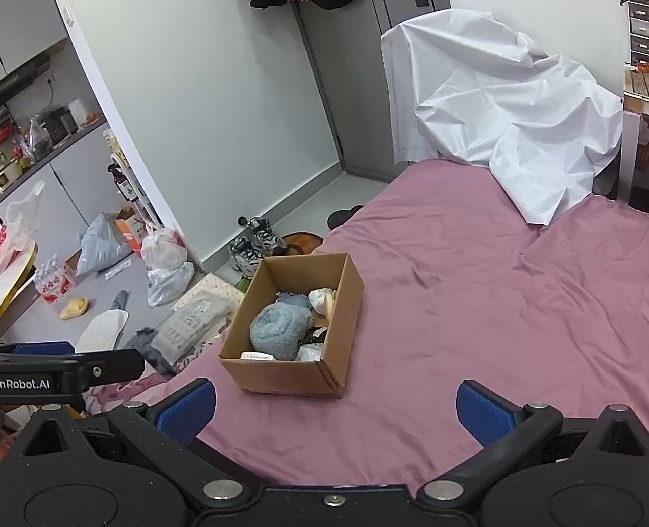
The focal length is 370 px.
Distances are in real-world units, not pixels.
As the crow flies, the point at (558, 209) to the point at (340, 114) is 134 centimetres.
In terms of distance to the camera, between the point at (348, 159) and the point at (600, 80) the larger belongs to the point at (348, 159).
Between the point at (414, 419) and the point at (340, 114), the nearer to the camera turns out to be the point at (414, 419).
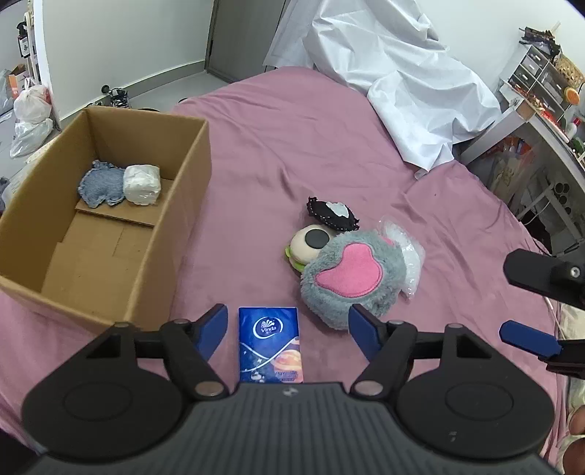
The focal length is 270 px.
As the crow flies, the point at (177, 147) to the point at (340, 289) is 21 centimetres.
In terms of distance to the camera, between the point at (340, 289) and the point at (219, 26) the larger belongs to the point at (219, 26).
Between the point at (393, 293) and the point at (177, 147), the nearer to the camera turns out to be the point at (393, 293).
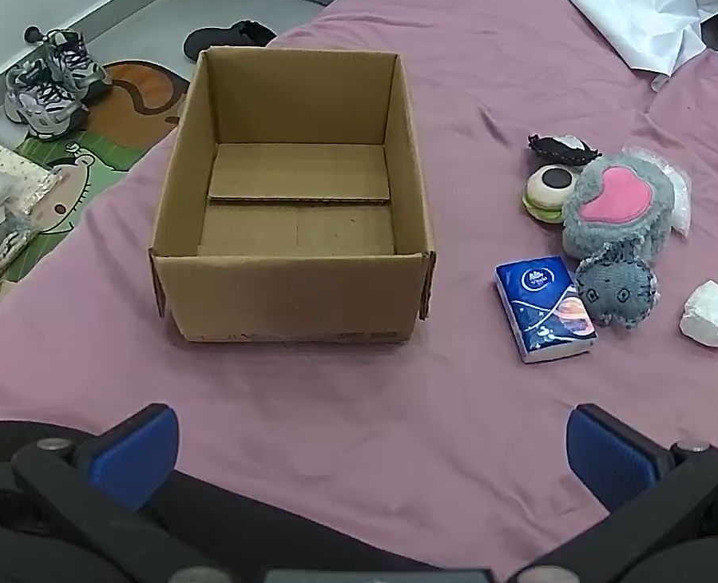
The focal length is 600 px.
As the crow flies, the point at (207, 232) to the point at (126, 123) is 85 centimetres.
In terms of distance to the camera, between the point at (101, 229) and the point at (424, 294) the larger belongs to the point at (101, 229).
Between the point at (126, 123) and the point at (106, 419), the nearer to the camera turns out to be the point at (106, 419).
